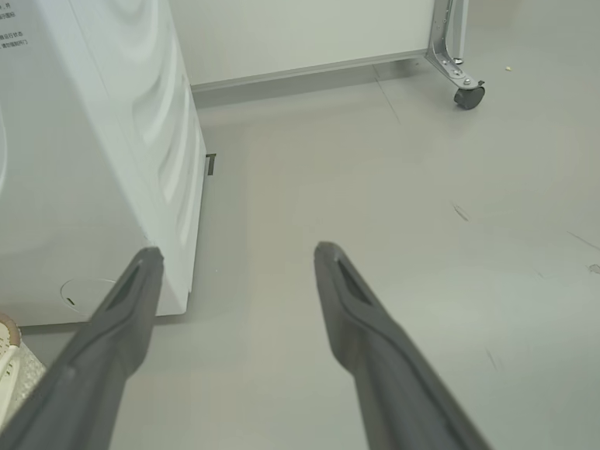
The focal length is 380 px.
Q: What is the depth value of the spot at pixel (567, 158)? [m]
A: 0.787
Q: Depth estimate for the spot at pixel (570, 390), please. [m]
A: 0.500
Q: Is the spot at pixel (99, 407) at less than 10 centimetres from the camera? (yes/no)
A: yes
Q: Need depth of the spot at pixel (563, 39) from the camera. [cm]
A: 112.5
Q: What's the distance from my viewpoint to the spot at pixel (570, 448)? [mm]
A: 459
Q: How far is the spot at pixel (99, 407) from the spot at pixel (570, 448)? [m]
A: 0.549
